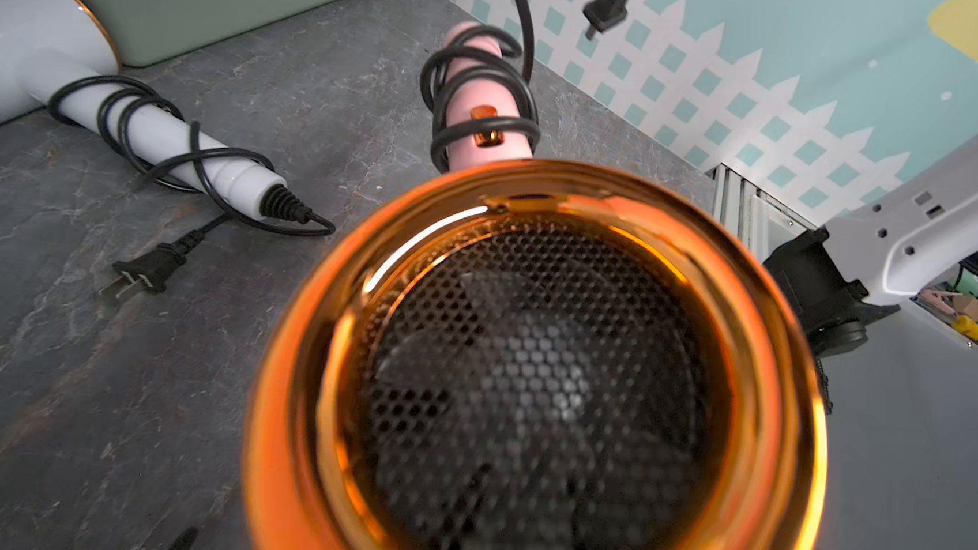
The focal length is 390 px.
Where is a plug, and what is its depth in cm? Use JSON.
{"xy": [143, 274], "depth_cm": 23.7}
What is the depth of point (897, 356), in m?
0.525
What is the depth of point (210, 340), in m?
0.247
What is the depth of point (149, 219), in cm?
27.1
